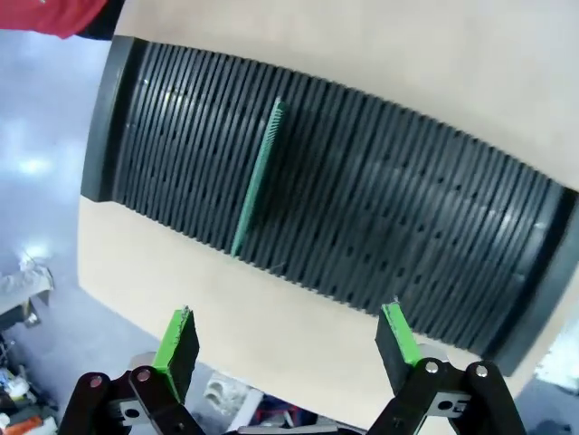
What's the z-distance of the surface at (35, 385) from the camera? about 95.6 inches
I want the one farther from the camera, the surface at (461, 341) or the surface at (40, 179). the surface at (40, 179)
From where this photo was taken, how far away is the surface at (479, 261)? about 9.7 inches
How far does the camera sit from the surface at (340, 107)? about 10.1 inches
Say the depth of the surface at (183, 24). about 11.4 inches
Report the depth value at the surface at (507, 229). about 9.2 inches
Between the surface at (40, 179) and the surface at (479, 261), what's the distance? about 88.6 inches
